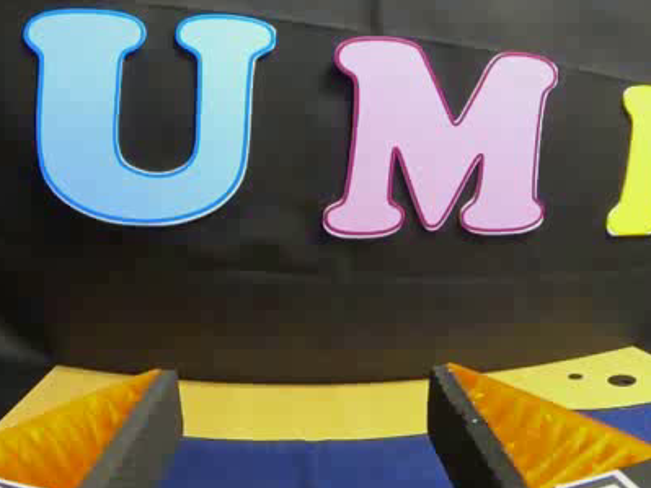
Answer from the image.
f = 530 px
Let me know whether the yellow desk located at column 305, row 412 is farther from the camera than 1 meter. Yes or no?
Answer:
No
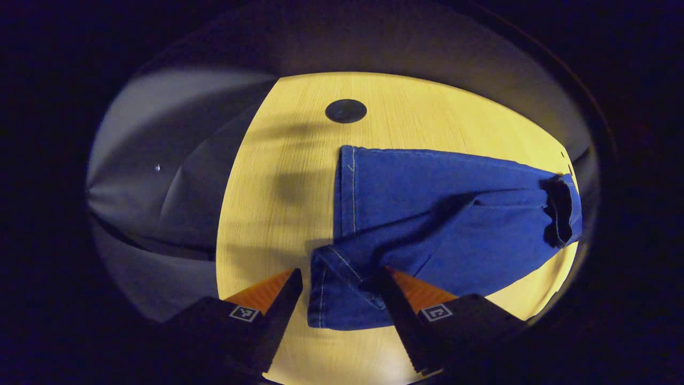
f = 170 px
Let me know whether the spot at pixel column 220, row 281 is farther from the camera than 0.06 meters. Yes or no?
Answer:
Yes
